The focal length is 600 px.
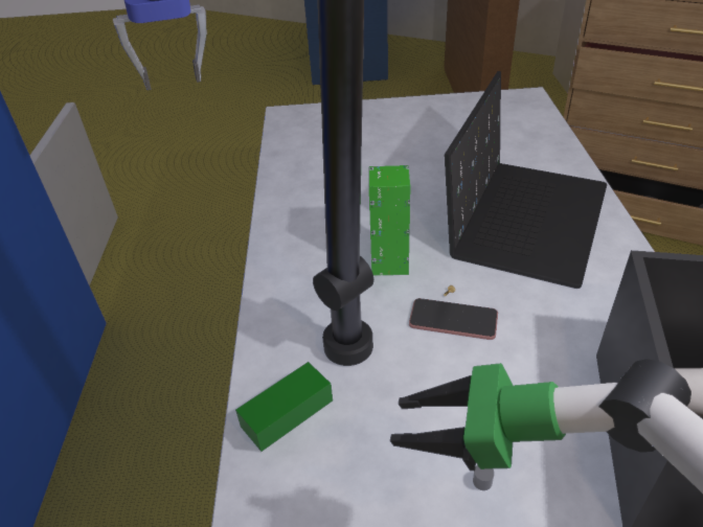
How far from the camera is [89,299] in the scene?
6.411ft

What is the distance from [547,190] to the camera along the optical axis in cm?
130.2

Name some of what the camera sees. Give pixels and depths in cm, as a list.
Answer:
- laptop (516,205): 126.7 cm
- phone (454,318): 103.6 cm
- cylinder (483,478): 79.2 cm

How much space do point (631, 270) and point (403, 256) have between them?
40.7 cm

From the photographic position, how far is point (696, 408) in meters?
0.827

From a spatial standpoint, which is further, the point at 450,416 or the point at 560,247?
the point at 560,247

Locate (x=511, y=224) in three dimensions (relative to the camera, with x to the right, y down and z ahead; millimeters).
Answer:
(324, -80, 1221)

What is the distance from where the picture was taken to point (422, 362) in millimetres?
976

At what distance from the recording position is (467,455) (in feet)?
1.810

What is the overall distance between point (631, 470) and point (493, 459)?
0.301m

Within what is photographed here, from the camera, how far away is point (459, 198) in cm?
113.0

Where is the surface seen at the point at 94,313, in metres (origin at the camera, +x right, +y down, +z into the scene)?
(-0.855, 0.166, 1.987)

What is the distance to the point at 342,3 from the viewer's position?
1.964 ft

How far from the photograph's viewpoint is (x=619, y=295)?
0.862 m

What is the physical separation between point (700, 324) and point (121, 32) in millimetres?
950

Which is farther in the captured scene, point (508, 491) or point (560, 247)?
point (560, 247)

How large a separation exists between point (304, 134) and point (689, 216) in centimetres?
148.0
